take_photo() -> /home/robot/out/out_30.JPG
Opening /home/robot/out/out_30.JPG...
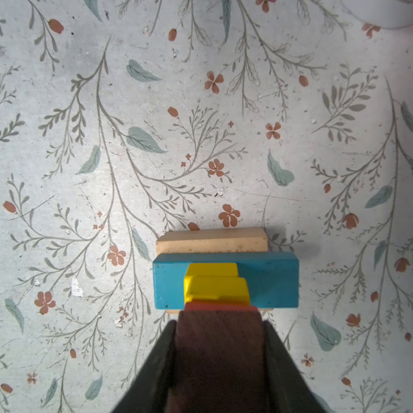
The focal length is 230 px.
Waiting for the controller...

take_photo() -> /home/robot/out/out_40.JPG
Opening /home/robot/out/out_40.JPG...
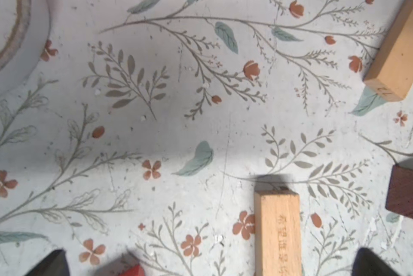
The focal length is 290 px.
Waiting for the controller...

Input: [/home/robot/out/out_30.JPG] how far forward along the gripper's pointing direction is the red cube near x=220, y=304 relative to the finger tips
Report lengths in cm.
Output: 0.5 cm
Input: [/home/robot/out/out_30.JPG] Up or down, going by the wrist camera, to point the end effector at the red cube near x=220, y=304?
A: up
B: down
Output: A
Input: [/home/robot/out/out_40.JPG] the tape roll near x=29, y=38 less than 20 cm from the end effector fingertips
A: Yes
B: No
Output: A
